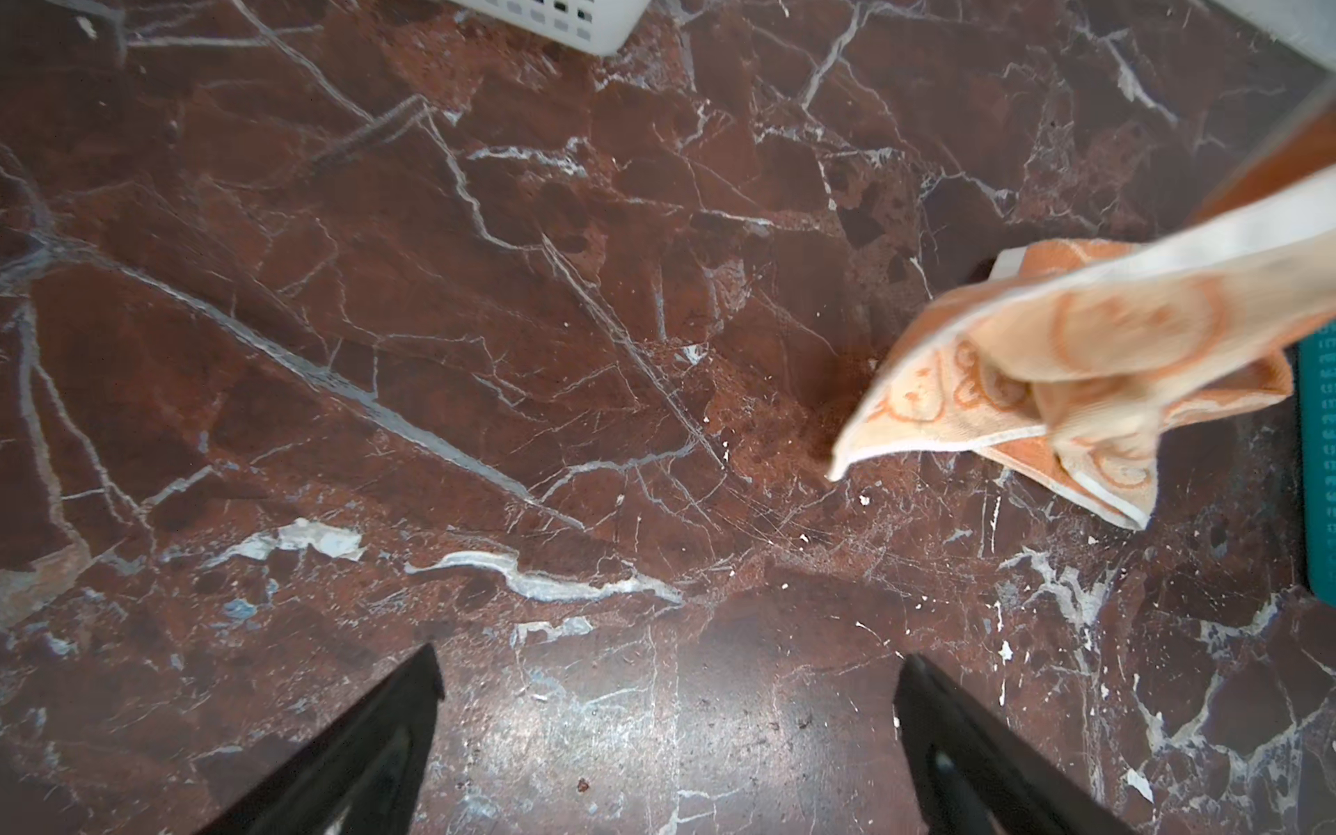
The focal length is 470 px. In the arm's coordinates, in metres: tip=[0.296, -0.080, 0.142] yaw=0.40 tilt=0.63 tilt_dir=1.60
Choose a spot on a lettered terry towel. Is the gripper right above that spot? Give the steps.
Lettered terry towel: at (1106, 343)
Spot straight below the gripper: (588, 565)
Error right in the picture ~ 0.198 m
Error up in the picture ~ 0.088 m
Picture right, in the arm's axes = (cos(yaw), sin(yaw)) = (cos(0.40), sin(0.40)) = (0.921, 0.389)
Picture up, in the arm's axes = (-sin(yaw), cos(yaw)) = (-0.389, 0.921)
Move = error right * picture right + error up * picture up = 0.198 * (0.921, 0.389) + 0.088 * (-0.389, 0.921) = (0.148, 0.158) m
Goal = tip + move = (0.296, -0.080) + (0.148, 0.158) = (0.444, 0.078) m
Distance to move = sqrt(0.148**2 + 0.158**2) = 0.216 m
Lined up (within 0.02 m)? 0.216 >= 0.02, so no
